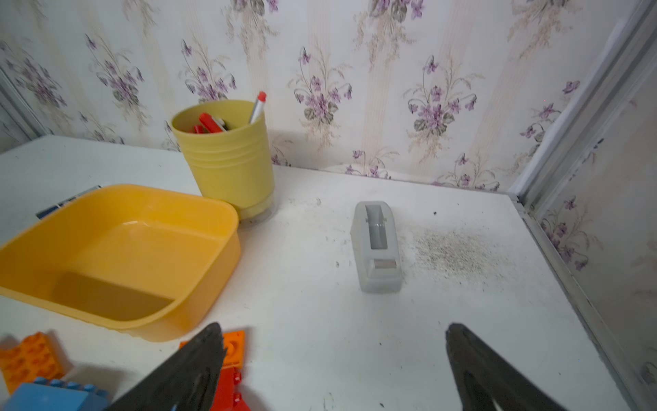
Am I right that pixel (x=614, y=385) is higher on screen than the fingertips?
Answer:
No
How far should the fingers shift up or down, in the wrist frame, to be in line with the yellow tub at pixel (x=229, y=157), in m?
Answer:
Up 0.007 m
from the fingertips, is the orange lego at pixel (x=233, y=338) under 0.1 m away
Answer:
No
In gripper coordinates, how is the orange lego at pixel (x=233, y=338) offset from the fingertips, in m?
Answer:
Left 0.102 m, down 0.141 m and forward 0.096 m
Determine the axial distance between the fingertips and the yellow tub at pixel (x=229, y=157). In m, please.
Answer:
0.216 m
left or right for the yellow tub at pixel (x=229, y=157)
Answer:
Left
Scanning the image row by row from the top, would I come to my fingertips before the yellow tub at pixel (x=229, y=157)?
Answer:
No
